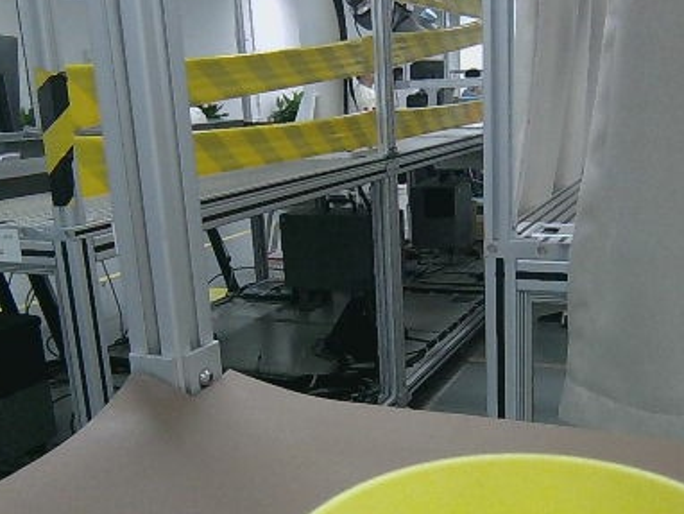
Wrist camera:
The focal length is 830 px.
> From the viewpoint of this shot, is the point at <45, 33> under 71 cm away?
nope
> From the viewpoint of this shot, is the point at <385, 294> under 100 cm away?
nope
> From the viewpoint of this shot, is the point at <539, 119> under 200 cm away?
yep
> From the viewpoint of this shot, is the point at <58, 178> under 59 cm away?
nope
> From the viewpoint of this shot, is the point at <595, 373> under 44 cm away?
nope
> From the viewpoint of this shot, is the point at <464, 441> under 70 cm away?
yep
